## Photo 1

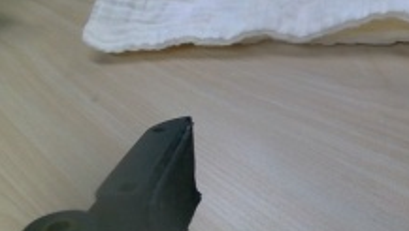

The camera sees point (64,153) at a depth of 9.4 inches.
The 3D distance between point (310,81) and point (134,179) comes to 5.8 inches.
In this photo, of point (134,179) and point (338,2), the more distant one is point (338,2).
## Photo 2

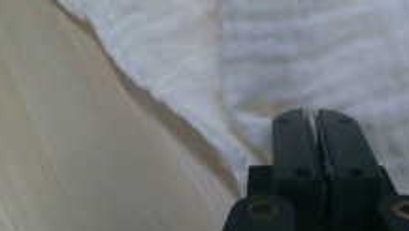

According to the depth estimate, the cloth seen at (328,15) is 4.6 inches from the camera.
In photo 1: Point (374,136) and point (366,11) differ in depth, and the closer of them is point (374,136).
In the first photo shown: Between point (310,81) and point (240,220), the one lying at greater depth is point (310,81).
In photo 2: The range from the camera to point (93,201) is 5.0 inches.
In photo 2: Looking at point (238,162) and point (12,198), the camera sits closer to point (238,162).
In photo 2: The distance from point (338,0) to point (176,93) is 2.2 inches.
